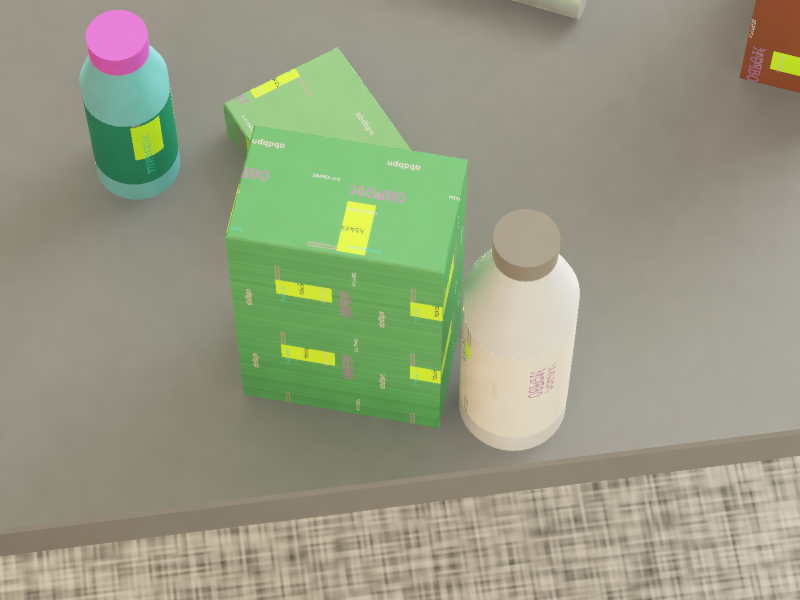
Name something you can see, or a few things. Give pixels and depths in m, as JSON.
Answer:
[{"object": "bottle", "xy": [128, 107], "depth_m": 1.241}]

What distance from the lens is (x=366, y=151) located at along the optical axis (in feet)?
3.75

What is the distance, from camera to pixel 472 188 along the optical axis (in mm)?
1318

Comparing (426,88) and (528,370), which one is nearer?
(528,370)

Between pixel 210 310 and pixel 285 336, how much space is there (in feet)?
0.32

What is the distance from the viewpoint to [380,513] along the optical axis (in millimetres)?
1962

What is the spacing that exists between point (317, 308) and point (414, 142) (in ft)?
0.64

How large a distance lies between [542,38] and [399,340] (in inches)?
10.20

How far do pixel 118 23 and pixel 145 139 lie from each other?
0.226ft

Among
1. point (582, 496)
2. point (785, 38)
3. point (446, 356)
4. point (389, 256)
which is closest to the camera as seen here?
point (389, 256)

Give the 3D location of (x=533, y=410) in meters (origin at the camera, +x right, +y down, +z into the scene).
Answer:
(0.064, 0.053, 1.208)

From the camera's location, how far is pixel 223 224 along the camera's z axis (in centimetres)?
130.7

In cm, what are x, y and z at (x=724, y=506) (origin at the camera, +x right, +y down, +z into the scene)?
(25.4, 16.1, 196.5)

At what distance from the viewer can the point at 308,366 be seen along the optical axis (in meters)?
1.22

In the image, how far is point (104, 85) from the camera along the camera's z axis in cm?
123.4

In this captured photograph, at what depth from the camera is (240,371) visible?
1.27 meters

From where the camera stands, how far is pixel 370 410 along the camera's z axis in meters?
1.25

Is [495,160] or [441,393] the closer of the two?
[441,393]
